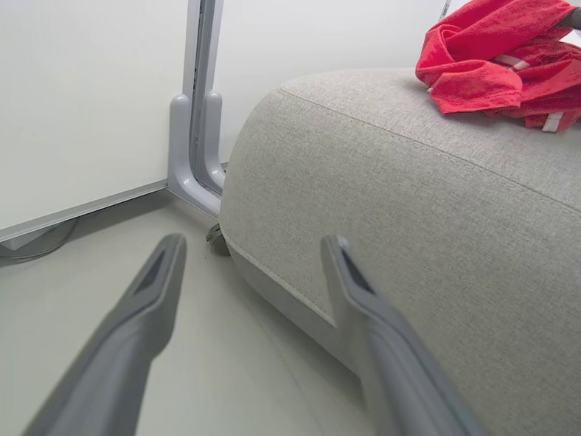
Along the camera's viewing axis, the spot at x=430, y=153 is 13 in out.
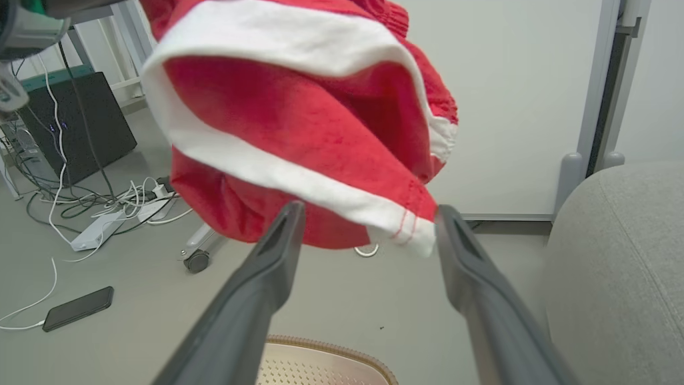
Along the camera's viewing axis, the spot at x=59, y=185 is 64 in out.
